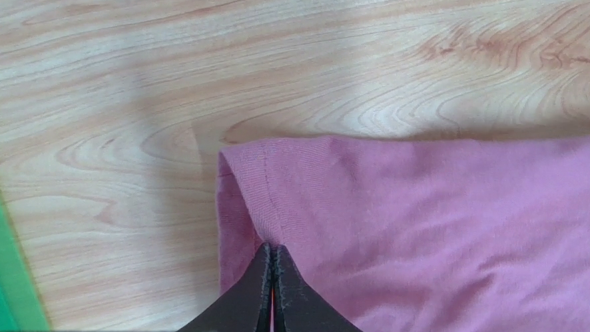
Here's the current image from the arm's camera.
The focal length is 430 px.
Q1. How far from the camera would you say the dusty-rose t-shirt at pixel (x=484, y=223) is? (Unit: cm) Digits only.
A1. 18.8

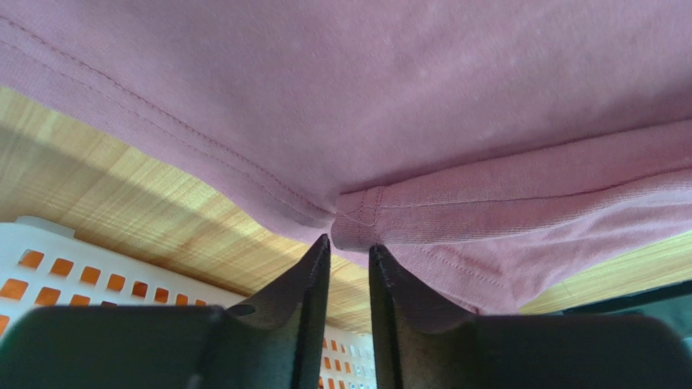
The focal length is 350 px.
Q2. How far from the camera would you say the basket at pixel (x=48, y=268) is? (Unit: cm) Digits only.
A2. 13.8

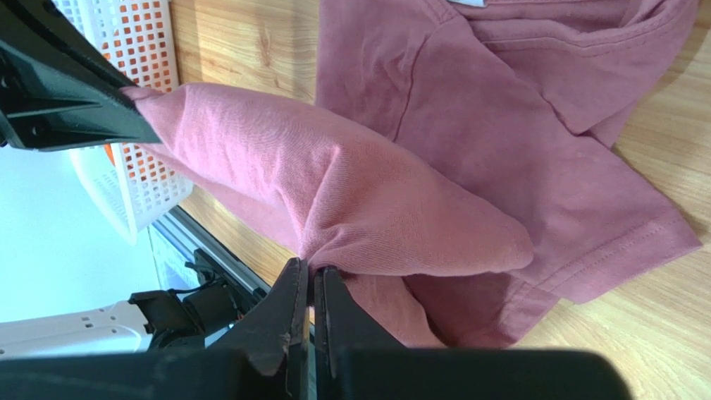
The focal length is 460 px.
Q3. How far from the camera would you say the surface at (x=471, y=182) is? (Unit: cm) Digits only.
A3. 28.3

